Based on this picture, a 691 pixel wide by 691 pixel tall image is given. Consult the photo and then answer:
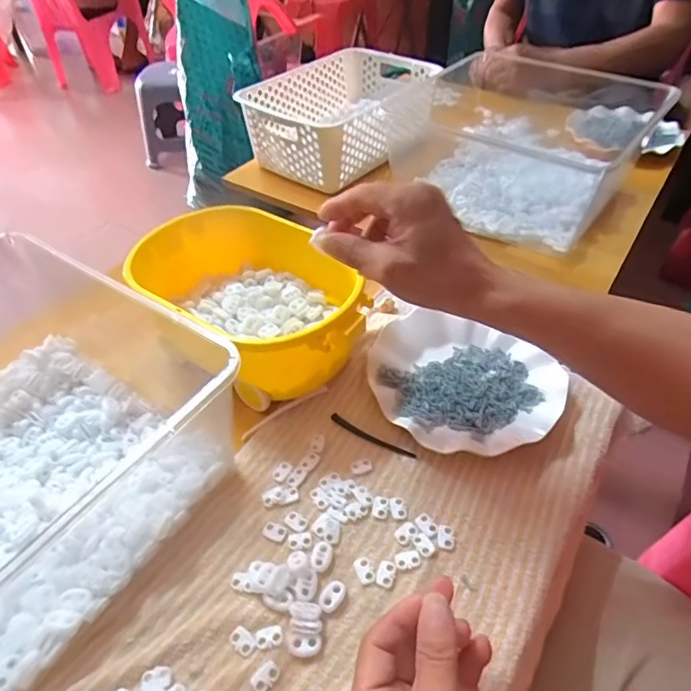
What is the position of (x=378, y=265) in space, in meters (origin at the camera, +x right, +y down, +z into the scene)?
(0.023, -0.056, 0.351)

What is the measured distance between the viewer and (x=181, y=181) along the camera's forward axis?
1766 mm

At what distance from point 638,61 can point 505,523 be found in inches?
42.04

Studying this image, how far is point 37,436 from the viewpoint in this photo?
1.475 ft

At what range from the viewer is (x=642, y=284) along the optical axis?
1.262 metres

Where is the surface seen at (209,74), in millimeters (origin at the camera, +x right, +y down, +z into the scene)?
(-350, -696, 1286)

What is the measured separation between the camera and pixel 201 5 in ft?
3.906

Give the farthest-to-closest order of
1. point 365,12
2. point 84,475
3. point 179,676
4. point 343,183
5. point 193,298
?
1. point 365,12
2. point 343,183
3. point 193,298
4. point 84,475
5. point 179,676

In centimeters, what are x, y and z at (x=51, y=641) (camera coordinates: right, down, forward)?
(-19.1, 19.2, 32.5)

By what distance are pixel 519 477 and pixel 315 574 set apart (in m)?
0.187

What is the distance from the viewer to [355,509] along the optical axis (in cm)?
40.7

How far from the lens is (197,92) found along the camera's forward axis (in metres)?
1.312

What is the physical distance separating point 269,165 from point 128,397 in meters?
0.485

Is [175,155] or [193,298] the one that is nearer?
[193,298]

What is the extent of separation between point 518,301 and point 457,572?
0.203 meters

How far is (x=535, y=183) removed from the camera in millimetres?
724

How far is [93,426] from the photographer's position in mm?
453

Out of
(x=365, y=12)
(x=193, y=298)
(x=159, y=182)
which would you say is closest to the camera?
(x=193, y=298)

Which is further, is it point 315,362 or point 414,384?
point 414,384

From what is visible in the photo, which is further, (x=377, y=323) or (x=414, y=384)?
(x=377, y=323)

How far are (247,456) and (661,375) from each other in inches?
12.97

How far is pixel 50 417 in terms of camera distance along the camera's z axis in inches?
18.25

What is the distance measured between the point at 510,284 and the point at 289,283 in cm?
26.9
